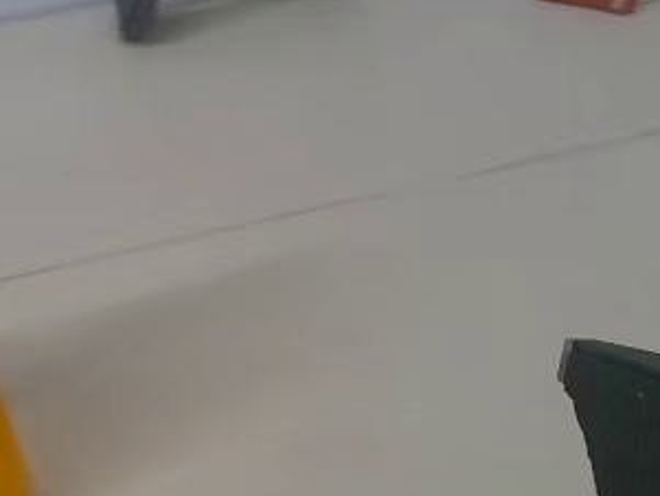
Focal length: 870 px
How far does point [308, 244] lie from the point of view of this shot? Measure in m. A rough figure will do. 0.28
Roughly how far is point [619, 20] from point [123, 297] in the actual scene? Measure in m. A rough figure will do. 0.34
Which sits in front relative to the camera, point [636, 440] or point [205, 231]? point [636, 440]
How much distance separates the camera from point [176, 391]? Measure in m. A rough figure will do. 0.21
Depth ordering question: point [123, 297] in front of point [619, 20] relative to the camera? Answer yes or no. Yes.
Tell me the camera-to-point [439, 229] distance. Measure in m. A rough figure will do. 0.29
